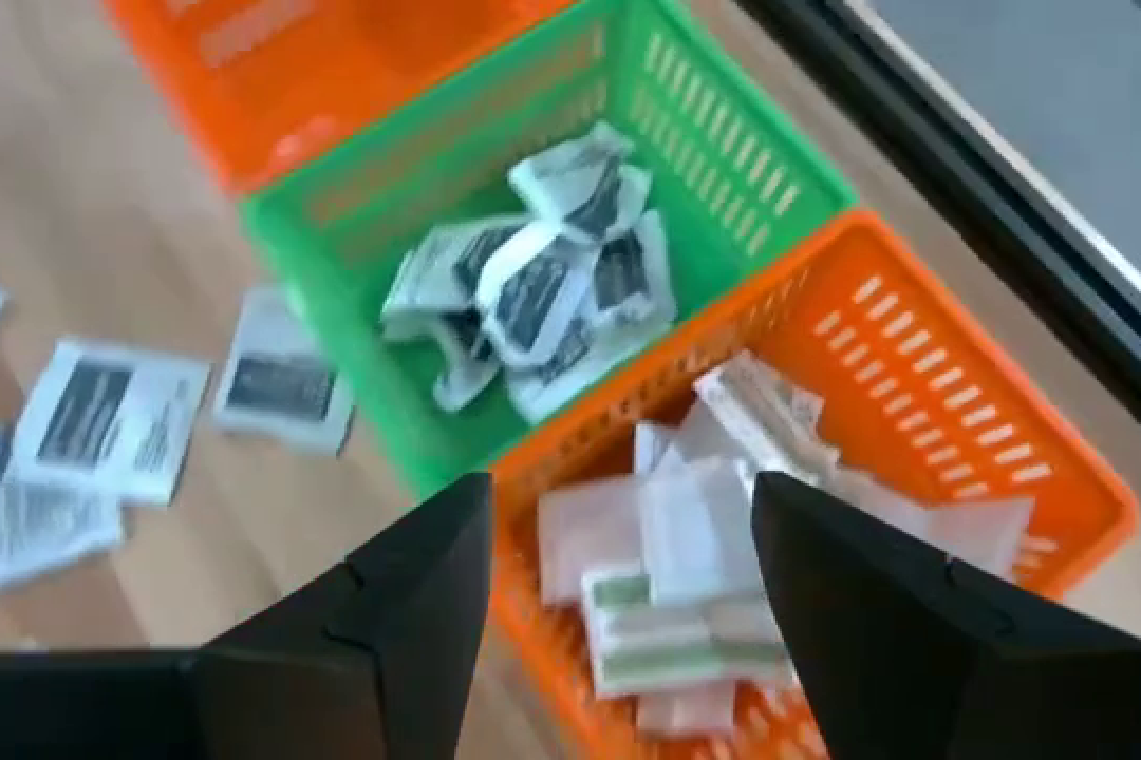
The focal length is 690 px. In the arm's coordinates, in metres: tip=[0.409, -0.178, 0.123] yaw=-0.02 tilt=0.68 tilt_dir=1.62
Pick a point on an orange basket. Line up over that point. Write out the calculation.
Orange basket: at (979, 457)
Going straight down, the gripper lands at: (623, 546)
Error right in the image ~ 0.110 m
Error up in the image ~ 0.026 m
Image right, in the arm's axes = (cos(yaw), sin(yaw)) = (cos(-0.02), sin(-0.02)) = (1.000, -0.020)
Image up, in the arm's axes = (-sin(yaw), cos(yaw)) = (0.020, 1.000)
Move = error right * image right + error up * image up = 0.110 * (1.000, -0.020) + 0.026 * (0.020, 1.000) = (0.111, 0.024) m
Goal = tip + move = (0.409, -0.178) + (0.111, 0.024) = (0.520, -0.154) m
Distance to move = sqrt(0.111**2 + 0.024**2) = 0.114 m
Lined up already (within 0.02 m)? 0.114 >= 0.02, so no
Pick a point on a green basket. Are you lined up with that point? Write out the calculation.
Green basket: at (727, 138)
Going straight down, the gripper lands at: (623, 546)
Error right in the image ~ 0.038 m
Error up in the image ~ 0.130 m
Image right, in the arm's axes = (cos(yaw), sin(yaw)) = (cos(-0.02), sin(-0.02)) = (1.000, -0.020)
Image up, in the arm's axes = (-sin(yaw), cos(yaw)) = (0.020, 1.000)
Move = error right * image right + error up * image up = 0.038 * (1.000, -0.020) + 0.130 * (0.020, 1.000) = (0.041, 0.129) m
Goal = tip + move = (0.409, -0.178) + (0.041, 0.129) = (0.450, -0.049) m
Distance to move = sqrt(0.041**2 + 0.129**2) = 0.135 m
Lined up (within 0.02 m)? 0.135 >= 0.02, so no
